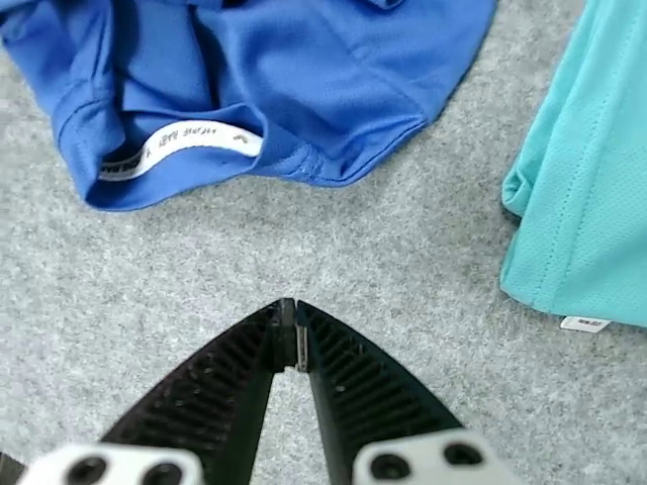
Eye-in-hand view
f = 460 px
The distance between the lens and pixel (530, 271) is 0.157 metres.
Measured point to point, pixel (535, 320) and pixel (530, 271) are 0.034 metres apart.
Pixel (398, 432) and pixel (236, 184) are 0.131 metres apart.
Checking pixel (31, 445) against pixel (236, 184), the farther from the camera turns out to be pixel (31, 445).
Along the camera's viewing axis, pixel (535, 320) is 0.180 metres out.
The nearer to the camera, of pixel (174, 335) and pixel (86, 461), is pixel (86, 461).
